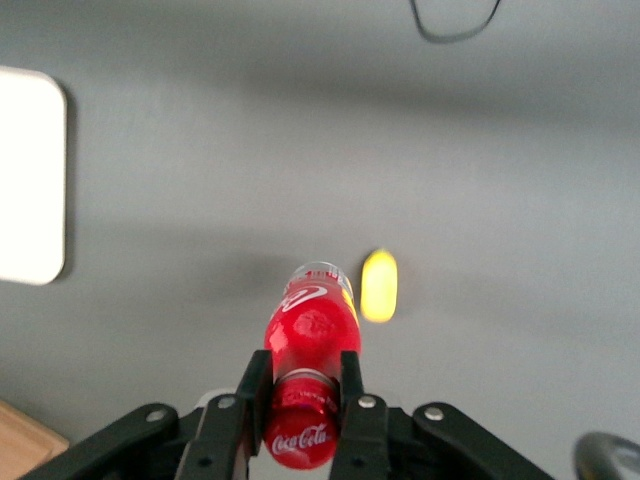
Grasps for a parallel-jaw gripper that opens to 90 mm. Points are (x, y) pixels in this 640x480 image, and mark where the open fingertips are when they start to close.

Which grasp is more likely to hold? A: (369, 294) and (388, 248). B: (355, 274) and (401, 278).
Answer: B

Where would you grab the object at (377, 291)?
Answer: [[352, 283], [402, 283]]

